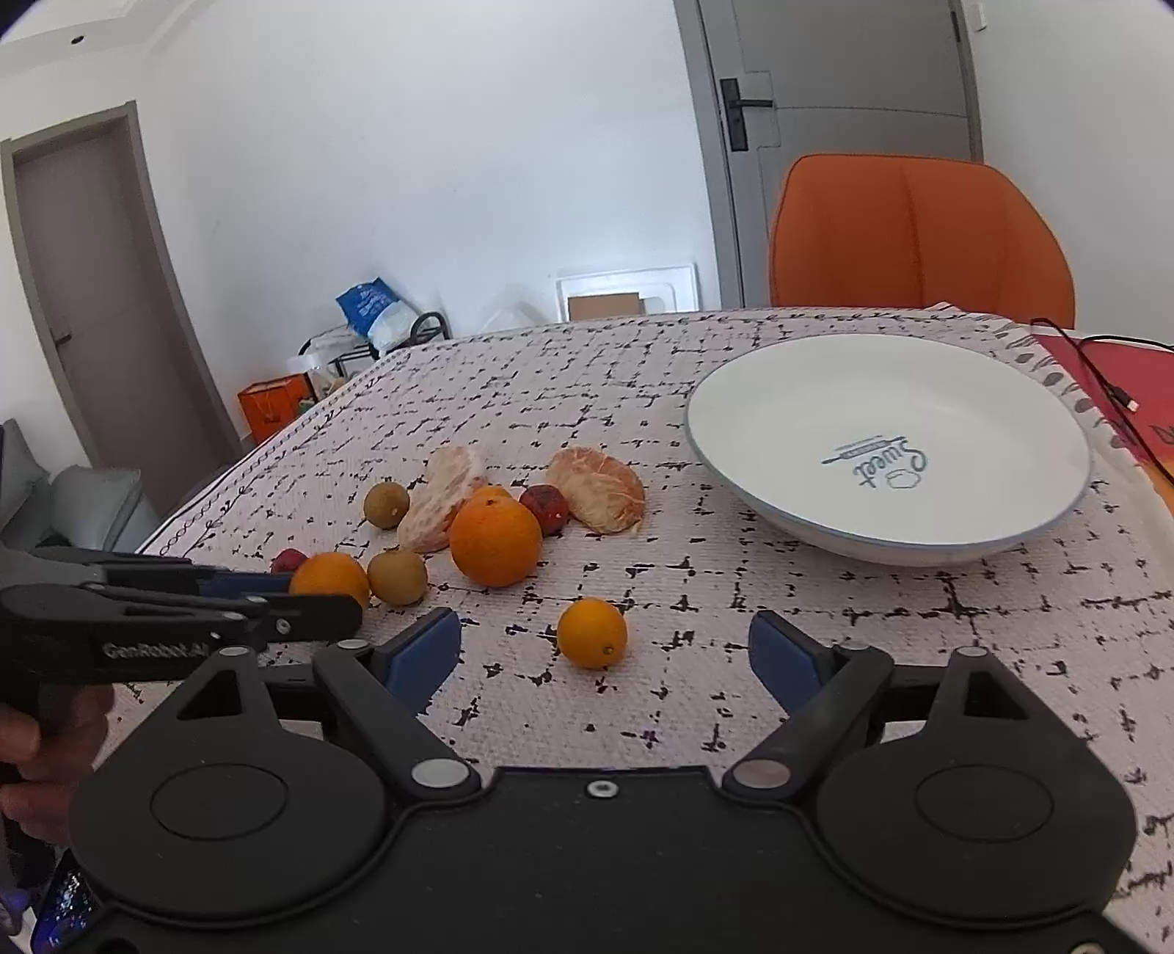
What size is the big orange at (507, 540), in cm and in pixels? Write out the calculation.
Real span ≈ 4.1 cm
Opposite edges: (449, 540), (541, 540)
Apparent span = 541 − 449 = 92 px
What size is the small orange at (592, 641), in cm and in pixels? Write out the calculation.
Real span ≈ 2.5 cm
Opposite edges: (592, 598), (592, 668)
Apparent span = 668 − 598 = 70 px
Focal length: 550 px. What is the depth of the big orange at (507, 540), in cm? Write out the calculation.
Depth = focal length × real span / apparent span = 550 × 4.1 / 92 = 24.5 cm
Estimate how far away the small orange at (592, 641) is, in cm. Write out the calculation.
Depth = focal length × real span / apparent span = 550 × 2.5 / 70 = 19.6 cm
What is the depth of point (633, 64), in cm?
129.4
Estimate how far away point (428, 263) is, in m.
1.84
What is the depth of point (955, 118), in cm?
109.8
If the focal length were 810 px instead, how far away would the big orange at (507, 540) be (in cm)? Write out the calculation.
Depth = focal length × real span / apparent span = 810 × 4.1 / 92 = 36.1 cm
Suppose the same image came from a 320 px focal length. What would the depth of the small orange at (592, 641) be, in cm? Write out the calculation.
Depth = focal length × real span / apparent span = 320 × 2.5 / 70 = 11.4 cm
